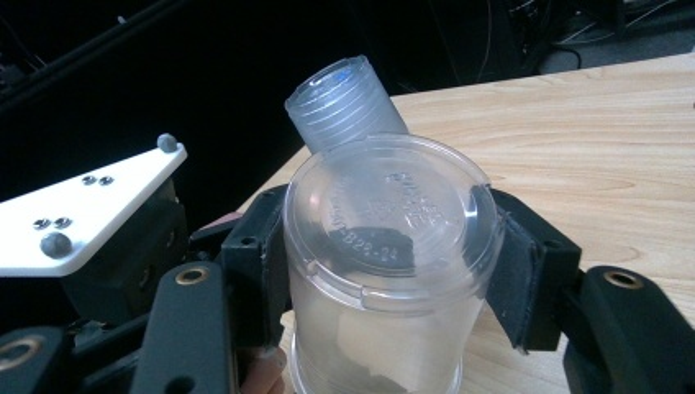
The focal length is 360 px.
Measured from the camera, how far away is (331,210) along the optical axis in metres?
0.085

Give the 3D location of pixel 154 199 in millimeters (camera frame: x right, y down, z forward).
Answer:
(-78, 1, 144)

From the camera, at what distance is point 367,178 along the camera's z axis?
9.0 centimetres

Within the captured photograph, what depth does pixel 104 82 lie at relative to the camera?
845 millimetres

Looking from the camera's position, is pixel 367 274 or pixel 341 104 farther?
pixel 341 104

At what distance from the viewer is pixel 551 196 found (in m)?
0.294

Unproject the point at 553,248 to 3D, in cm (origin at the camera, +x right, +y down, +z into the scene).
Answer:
(4.0, 1.0, 6.8)

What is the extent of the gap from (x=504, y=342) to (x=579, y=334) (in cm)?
18.1

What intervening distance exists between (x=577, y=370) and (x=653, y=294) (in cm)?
1.9

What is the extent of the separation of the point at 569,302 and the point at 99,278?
5.28 inches

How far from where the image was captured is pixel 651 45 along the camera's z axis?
1.358 metres

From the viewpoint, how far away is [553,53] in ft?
5.524

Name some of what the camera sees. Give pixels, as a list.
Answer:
- clear cup (386,271)

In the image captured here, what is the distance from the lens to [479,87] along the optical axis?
50.1 centimetres

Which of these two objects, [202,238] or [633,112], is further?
[633,112]

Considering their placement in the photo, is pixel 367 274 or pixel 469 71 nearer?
pixel 367 274

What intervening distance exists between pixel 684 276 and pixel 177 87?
1053 millimetres

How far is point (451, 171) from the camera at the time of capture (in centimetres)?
9.0
